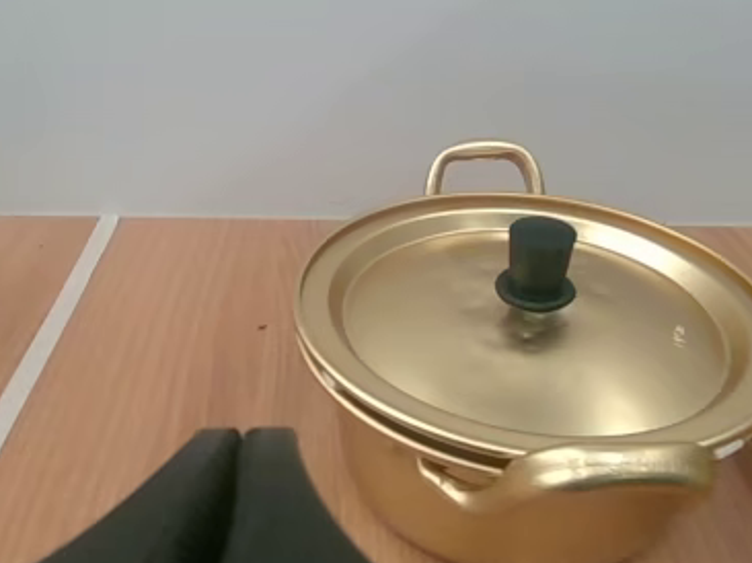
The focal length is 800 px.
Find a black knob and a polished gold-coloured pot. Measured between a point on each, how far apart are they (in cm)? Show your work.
Black knob: pixel (535, 261), depth ≈ 26.9 cm
Polished gold-coloured pot: pixel (547, 510), depth ≈ 23.5 cm
Gap across the image ≈ 7.5 cm
Depth gap = 26.9 - 23.5 = 3.4 cm
Total distance = √(gap across the image² + depth gap²) = √(7.5² + 3.4²) = 8.2 cm
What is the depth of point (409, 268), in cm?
31.1
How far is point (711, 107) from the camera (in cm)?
45.4
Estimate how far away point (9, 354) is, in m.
0.383
